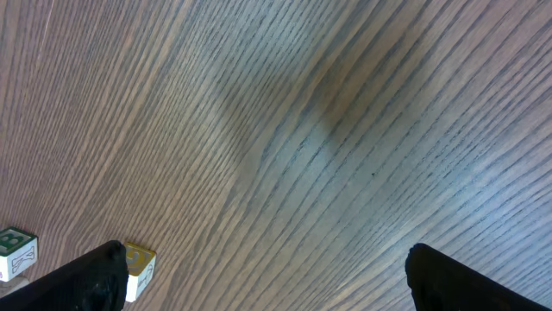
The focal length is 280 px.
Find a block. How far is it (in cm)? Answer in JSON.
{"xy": [18, 241], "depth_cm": 25.8}
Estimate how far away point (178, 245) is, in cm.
24.3
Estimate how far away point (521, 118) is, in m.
0.167
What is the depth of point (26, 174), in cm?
24.3
